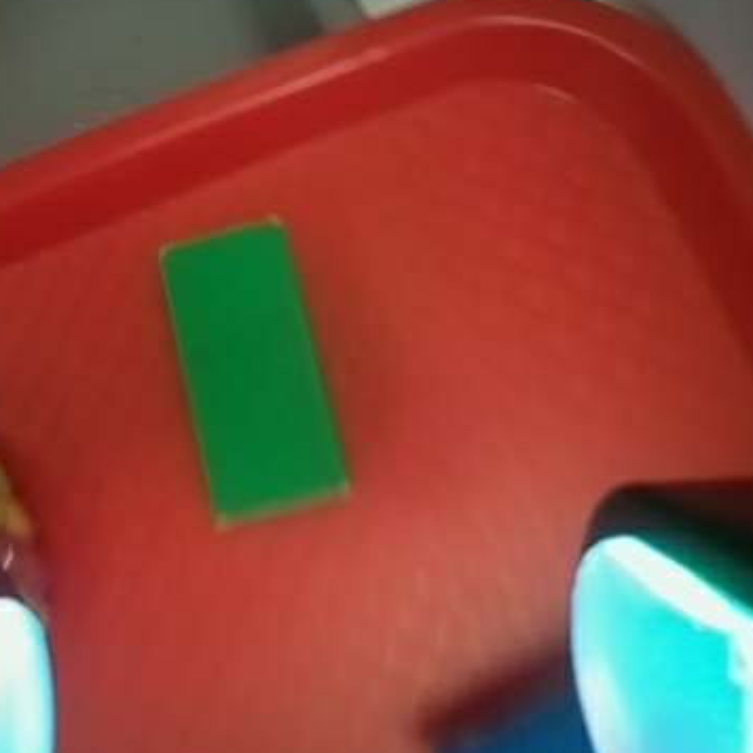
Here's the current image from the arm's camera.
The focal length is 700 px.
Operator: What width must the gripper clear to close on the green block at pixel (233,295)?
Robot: About 2.9 cm across.
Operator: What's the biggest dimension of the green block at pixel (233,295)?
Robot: Probably 6.3 cm.
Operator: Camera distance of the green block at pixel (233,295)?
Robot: The camera is 15.8 cm from the green block at pixel (233,295).
